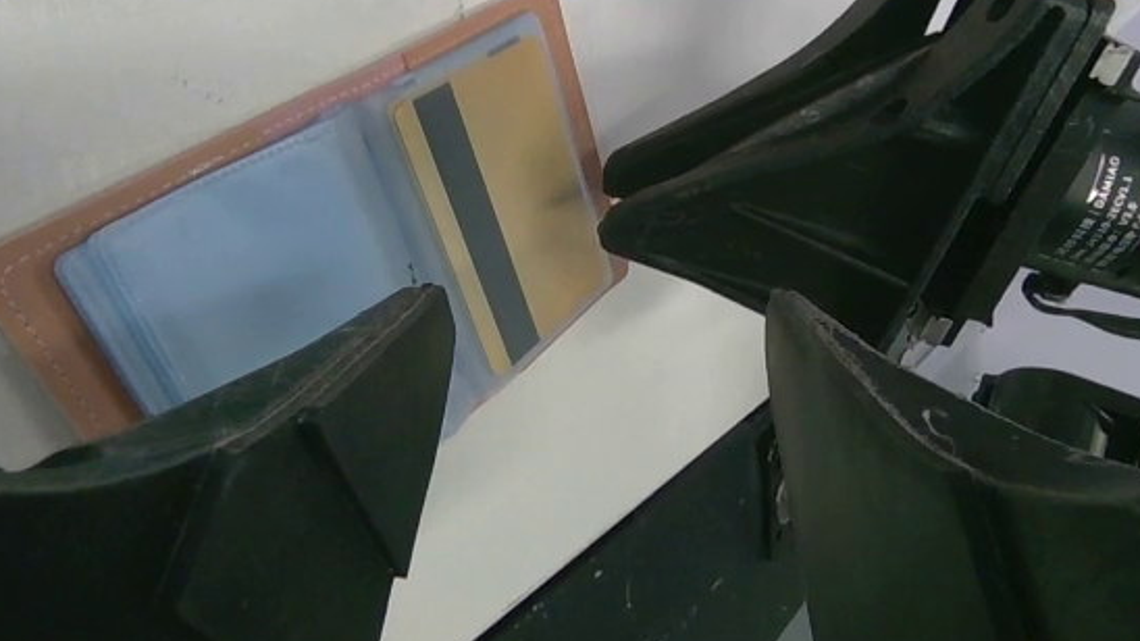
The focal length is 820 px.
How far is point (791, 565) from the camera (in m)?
0.441
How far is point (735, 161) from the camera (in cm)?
21.3
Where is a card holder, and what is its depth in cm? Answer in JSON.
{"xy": [442, 165], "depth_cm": 21.6}
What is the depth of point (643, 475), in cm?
31.9
